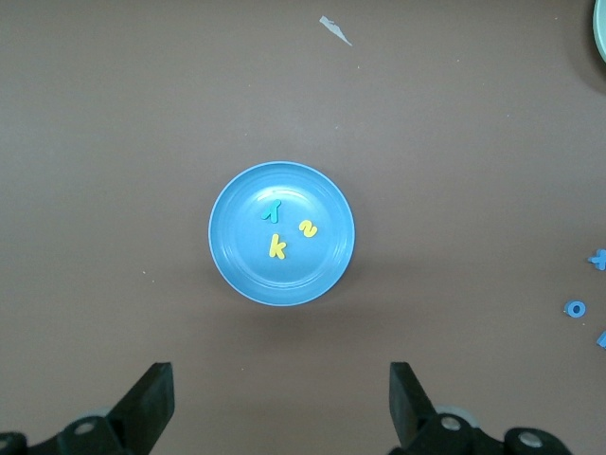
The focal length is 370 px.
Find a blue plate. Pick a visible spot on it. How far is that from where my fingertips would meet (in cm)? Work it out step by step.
Where the fingertips would meet: pixel (282, 370), depth ≈ 16.4 cm
Blue plate: pixel (282, 232), depth ≈ 51.5 cm
Forward = object depth − fingertip depth = 51.5 − 16.4 = 35.1 cm
Right of the fingertips ≈ -2.2 cm
Down from the fingertips ≈ -6.1 cm
Straight-line distance = √(forward² + right² + down²) = √(35.1² + (-2.2)² + (-6.1)²) = 35.7 cm
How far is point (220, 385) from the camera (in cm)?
54.7
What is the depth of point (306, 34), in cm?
49.1
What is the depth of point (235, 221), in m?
0.510
